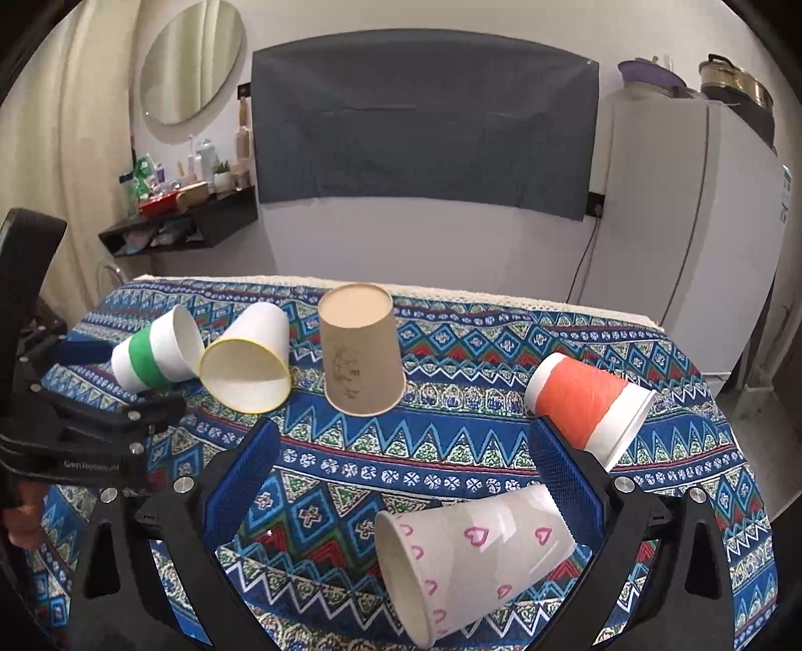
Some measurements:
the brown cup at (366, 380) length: 10.3 cm
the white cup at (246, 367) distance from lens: 22.3 cm
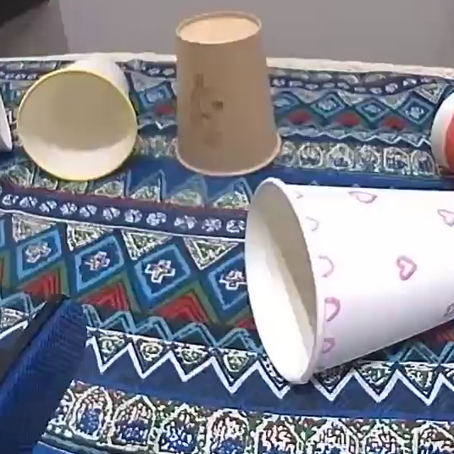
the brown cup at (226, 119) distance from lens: 30.6 cm
